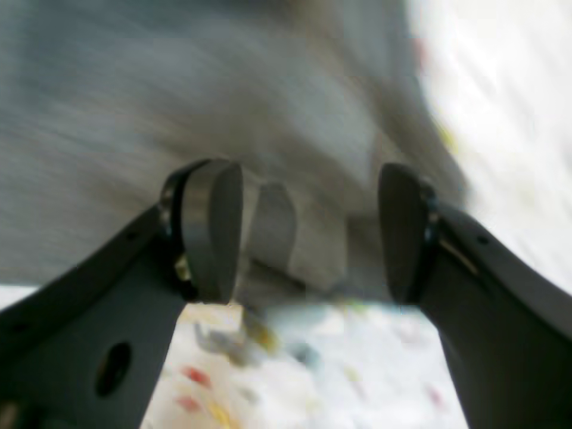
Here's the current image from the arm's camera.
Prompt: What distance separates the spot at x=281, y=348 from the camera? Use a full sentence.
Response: The spot at x=281, y=348 sits 18 cm from the camera.

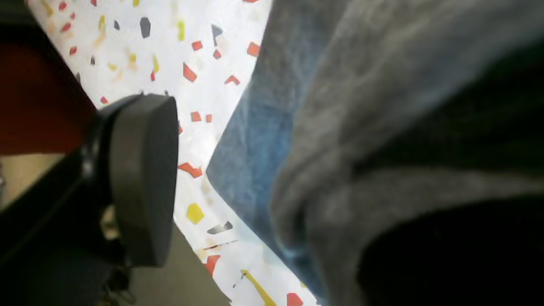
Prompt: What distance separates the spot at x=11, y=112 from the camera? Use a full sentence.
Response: The spot at x=11, y=112 sits 66 cm from the camera.

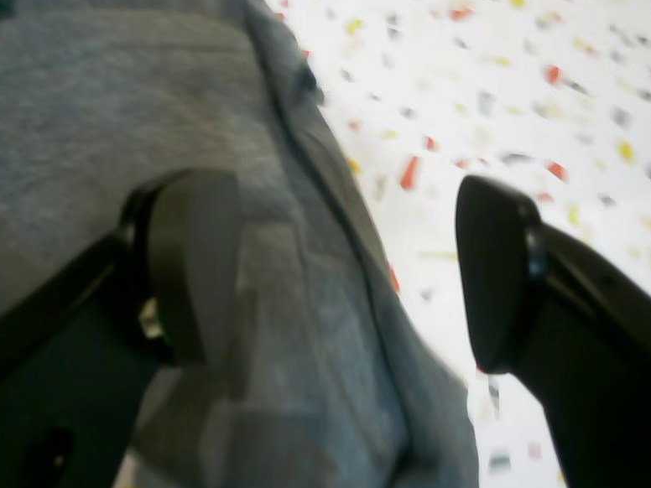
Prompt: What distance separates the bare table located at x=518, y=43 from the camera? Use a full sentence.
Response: The bare table located at x=518, y=43 sits 26 cm from the camera.

